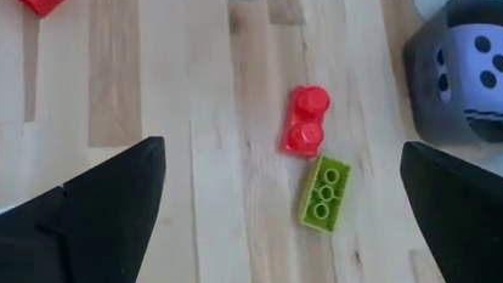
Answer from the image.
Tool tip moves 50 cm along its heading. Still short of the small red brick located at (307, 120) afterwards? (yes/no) no
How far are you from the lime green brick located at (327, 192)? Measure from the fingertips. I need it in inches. About 10.5 in straight-line.
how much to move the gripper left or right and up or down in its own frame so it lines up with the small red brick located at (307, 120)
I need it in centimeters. The in-plane displacement from the gripper axis to the small red brick located at (307, 120) amounts to 4.2 cm to the right and 9.7 cm down.
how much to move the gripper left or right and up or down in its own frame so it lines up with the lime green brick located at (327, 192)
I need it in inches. Go 2.4 in to the right and 6.3 in down.
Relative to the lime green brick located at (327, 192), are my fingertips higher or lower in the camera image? The fingertips are higher in the camera image.
